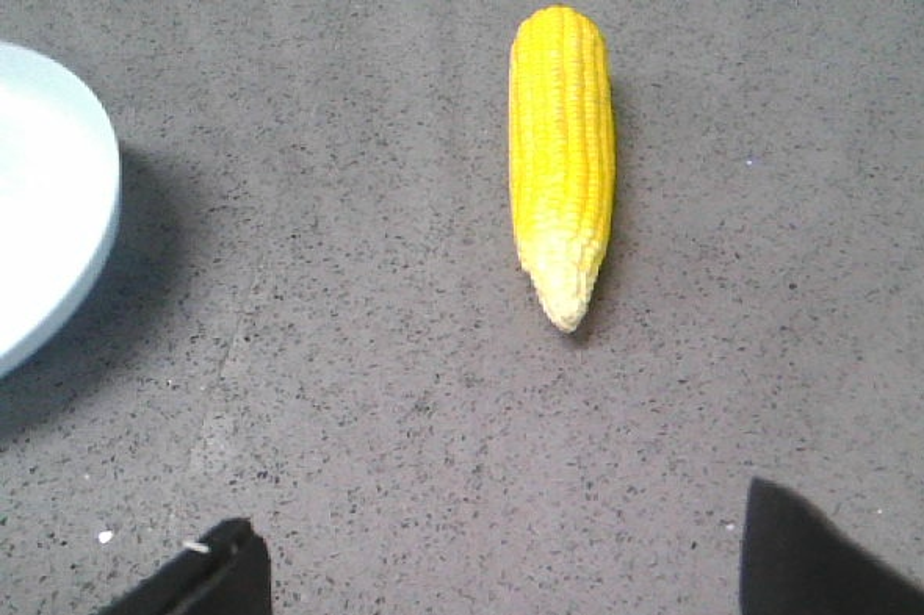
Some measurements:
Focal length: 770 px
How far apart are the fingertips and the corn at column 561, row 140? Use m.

0.246 meters

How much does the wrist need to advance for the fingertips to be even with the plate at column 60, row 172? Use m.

0.276 meters

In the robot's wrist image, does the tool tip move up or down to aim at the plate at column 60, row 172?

up

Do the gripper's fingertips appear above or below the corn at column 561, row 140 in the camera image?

below

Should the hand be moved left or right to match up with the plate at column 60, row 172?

left

